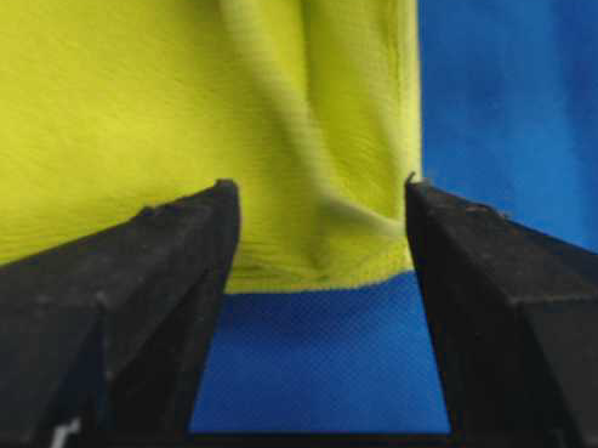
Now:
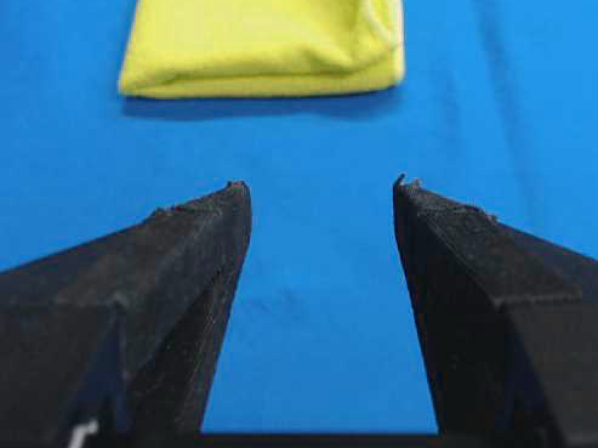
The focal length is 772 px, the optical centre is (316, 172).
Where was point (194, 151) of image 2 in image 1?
hidden
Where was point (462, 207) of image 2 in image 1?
on the gripper
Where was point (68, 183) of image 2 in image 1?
out of view
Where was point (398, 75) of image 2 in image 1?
hidden
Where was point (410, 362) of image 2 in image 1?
out of view
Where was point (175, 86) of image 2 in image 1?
out of view
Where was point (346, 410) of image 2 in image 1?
out of view
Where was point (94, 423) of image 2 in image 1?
on the gripper
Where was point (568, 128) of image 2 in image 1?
out of view
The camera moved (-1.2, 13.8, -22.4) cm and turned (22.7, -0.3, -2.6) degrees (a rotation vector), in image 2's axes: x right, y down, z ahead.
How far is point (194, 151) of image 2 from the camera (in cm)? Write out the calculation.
Same point in image 1: hidden, so can't triangulate
Depth by eye ≈ 37.4 cm
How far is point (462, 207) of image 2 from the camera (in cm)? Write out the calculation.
Same point in image 1: it moves with the camera, so can't triangulate
Depth by eye ≈ 13.9 cm
